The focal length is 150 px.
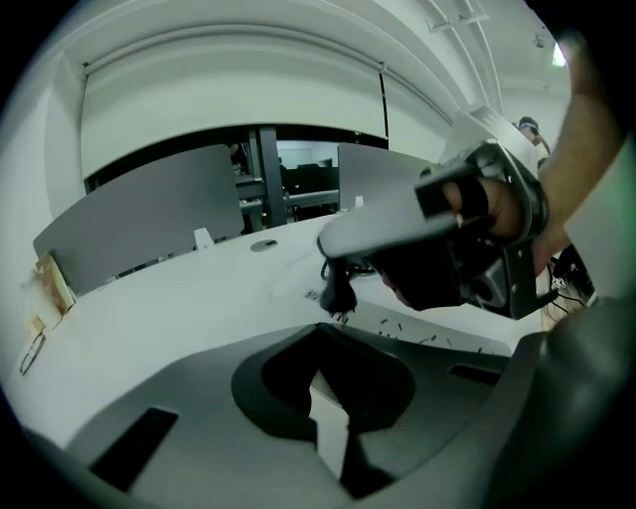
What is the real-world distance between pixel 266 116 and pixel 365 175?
0.502 metres

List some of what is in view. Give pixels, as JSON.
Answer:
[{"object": "black plug", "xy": [338, 290]}]

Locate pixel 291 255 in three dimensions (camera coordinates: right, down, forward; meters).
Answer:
(-0.048, 0.007, 0.289)

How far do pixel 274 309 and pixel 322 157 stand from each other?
842 millimetres

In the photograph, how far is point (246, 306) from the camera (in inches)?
6.90

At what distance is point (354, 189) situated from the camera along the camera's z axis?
529 millimetres

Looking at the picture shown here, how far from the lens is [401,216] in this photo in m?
0.066

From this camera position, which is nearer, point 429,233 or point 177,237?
point 429,233

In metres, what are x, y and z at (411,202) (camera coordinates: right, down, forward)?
(0.047, -0.024, 0.064)

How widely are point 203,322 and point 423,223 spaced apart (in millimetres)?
234

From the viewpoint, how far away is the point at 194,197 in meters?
0.296

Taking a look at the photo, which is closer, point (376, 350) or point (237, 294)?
point (376, 350)

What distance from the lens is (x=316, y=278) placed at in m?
0.217

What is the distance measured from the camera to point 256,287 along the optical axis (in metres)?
0.209

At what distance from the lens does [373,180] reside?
55.9 cm

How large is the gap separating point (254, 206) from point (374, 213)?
2.507 feet

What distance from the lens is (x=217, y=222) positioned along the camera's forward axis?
34.8 cm
